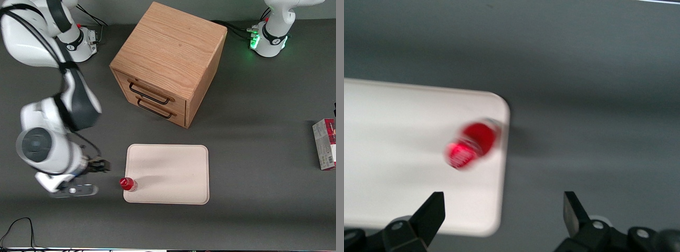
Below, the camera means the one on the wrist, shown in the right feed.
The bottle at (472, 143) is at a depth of 24.3 centimeters.
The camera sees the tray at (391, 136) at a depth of 36.4 centimeters.
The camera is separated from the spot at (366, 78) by 35.4 centimeters.
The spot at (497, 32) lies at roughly 35.5 centimeters from the camera.
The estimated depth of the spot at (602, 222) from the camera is 9.4 centimeters.
